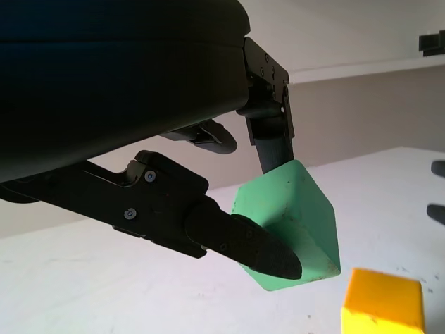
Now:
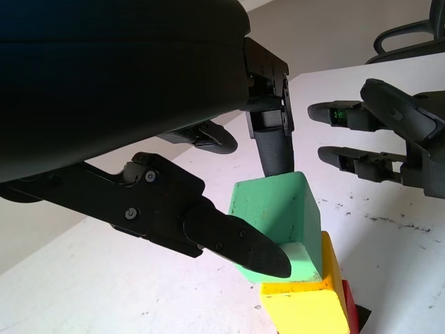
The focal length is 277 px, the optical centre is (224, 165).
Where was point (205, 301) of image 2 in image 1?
[260, 304]
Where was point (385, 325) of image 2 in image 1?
out of view
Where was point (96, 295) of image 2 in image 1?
[159, 264]
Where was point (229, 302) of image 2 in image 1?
[283, 313]
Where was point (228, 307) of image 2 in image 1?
[282, 317]
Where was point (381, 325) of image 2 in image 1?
out of view
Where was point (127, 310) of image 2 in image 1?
[185, 285]
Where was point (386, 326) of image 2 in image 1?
out of view
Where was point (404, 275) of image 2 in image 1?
out of view
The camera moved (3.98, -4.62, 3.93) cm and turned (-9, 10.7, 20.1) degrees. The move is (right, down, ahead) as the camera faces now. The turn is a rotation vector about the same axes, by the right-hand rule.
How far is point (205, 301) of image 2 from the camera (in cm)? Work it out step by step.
Same point in image 1: (260, 304)
Lens distortion: small
With the camera's turn undone = (260, 304) rotated by (9, -10.7, -20.1) degrees = (243, 241)
Parallax in y = 241 − 301 = -60 px
Pixels from centre = 241 − 165 = 76 px
Depth = (focal length × move down − pixels from centre × move ahead) / parallax = (277 × (-4.62) − 76 × 3.93) / (-60) = (-1279.74 − 298.68) / (-60) = -1578.42 / (-60) = 26.3 cm
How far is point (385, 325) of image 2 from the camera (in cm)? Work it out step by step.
Same point in image 1: out of view, so can't triangulate
Estimated depth ≈ 19.9 cm
